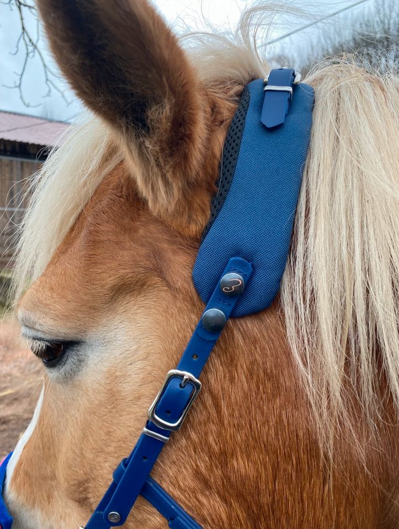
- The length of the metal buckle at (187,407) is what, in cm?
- approximately 4.0 centimeters
